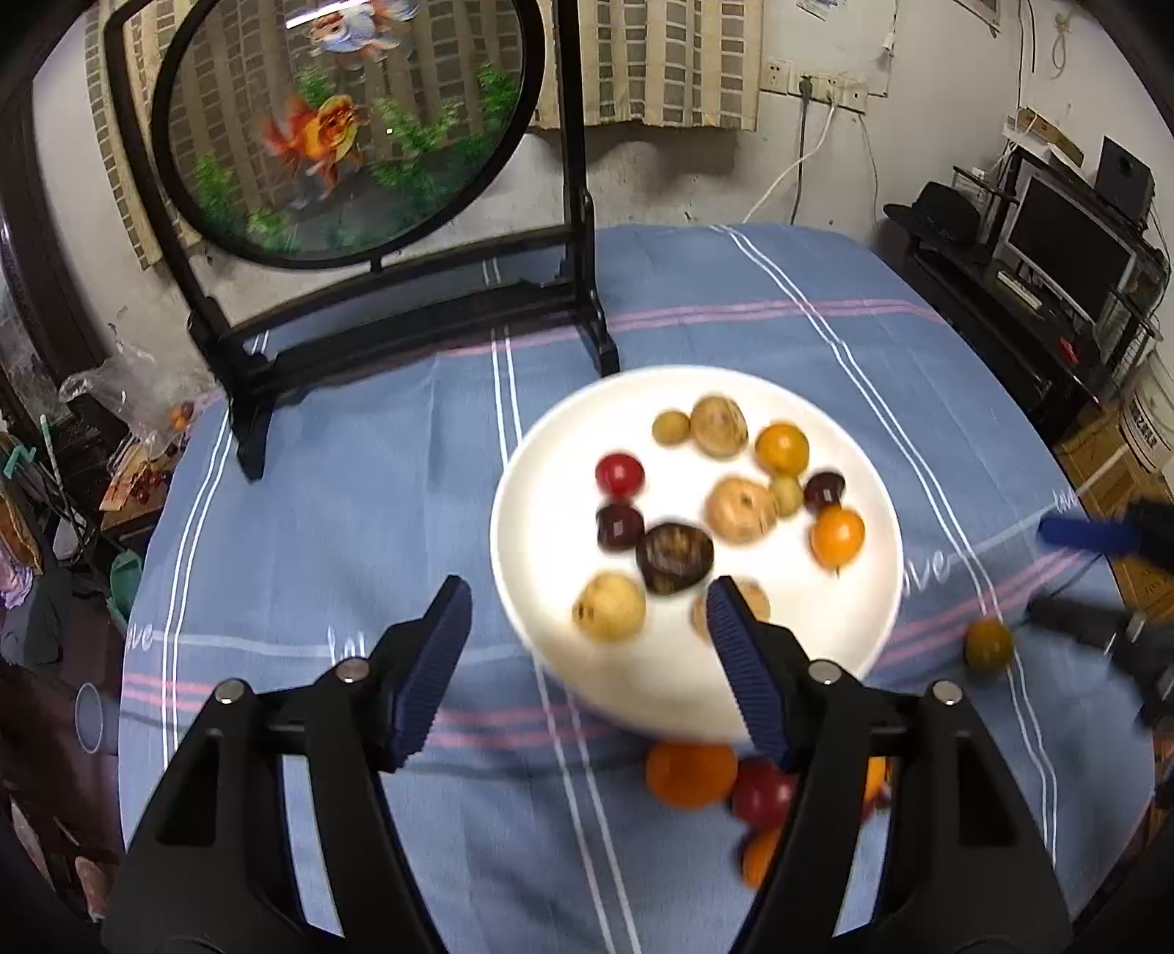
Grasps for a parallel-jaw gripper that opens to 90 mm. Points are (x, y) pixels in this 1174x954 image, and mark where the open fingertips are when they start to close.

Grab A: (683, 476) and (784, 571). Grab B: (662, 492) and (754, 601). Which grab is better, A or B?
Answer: A

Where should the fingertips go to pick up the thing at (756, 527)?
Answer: [[691, 495], [784, 543]]

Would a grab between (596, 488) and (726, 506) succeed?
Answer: No

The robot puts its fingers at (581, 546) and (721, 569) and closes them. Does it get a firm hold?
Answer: Yes

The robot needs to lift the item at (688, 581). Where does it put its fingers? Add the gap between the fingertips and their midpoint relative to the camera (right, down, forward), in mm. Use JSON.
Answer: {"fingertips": [[582, 531], [721, 565]], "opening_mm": 86, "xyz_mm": [38, 50, 262]}

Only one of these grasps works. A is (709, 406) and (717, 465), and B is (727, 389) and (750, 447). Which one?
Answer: A

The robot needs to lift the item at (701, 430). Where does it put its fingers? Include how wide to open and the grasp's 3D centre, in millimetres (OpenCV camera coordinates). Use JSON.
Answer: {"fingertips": [[646, 442], [751, 429]], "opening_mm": 78, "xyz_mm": [80, -21, 308]}

